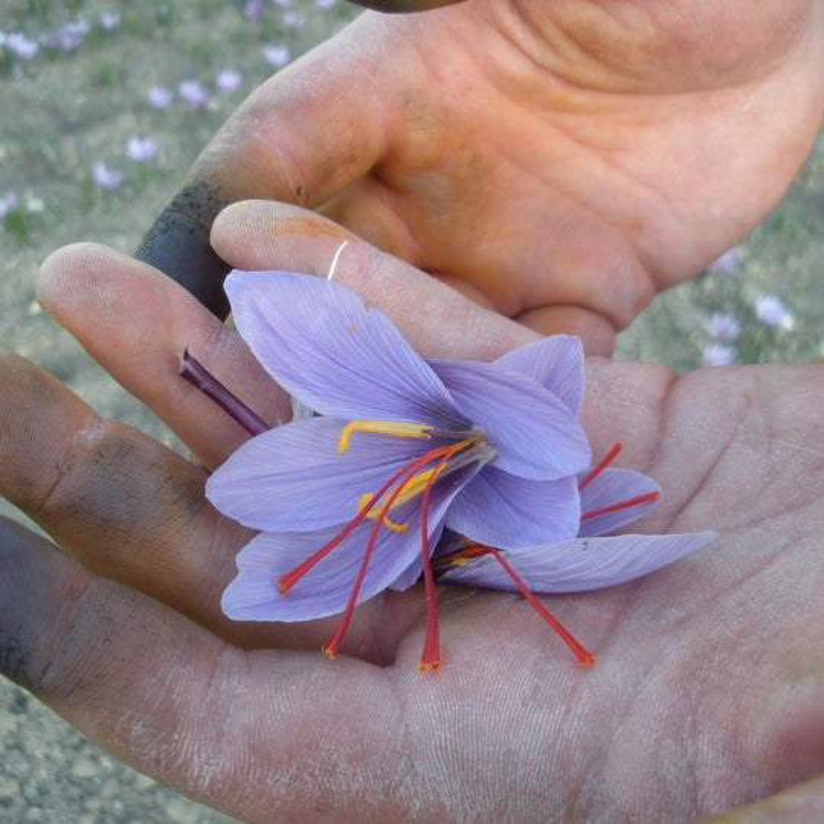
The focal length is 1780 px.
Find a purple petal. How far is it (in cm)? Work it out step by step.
Pixel: (579, 563)
Edge pixels: (438, 579), (713, 536)
Size in the image = sqrt((713 - 438)^2 + (579 - 536)^2) = 278 px
Physical size ≈ 3.7 cm
Distance = focal length * physical size / size in the image = 1780 * 3.7 / 278 = 23.7 cm
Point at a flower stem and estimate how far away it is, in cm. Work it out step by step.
Pixel: (220, 394)
Edge pixels: (182, 359), (266, 431)
Size in the image = sqrt((266 - 182)^2 + (431 - 359)^2) = 111 px
Physical size ≈ 1.6 cm
Distance = focal length * physical size / size in the image = 1780 * 1.6 / 111 = 25.7 cm
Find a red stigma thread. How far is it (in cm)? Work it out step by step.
Pixel: (373, 539)
Edge pixels: (333, 655), (431, 450)
Size in the image = sqrt((431 - 333)^2 + (655 - 450)^2) = 227 px
Physical size ≈ 3.0 cm
Distance = focal length * physical size / size in the image = 1780 * 3.0 / 227 = 23.5 cm
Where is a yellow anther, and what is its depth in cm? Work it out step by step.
Pixel: (383, 431)
Edge pixels: (341, 434), (431, 428)
Size in the image = sqrt((431 - 341)^2 + (434 - 428)^2) = 90 px
Physical size ≈ 1.3 cm
Distance = focal length * physical size / size in the image = 1780 * 1.3 / 90 = 25.7 cm
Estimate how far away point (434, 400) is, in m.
0.253
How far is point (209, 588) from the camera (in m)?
0.249
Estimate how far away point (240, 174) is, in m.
0.299
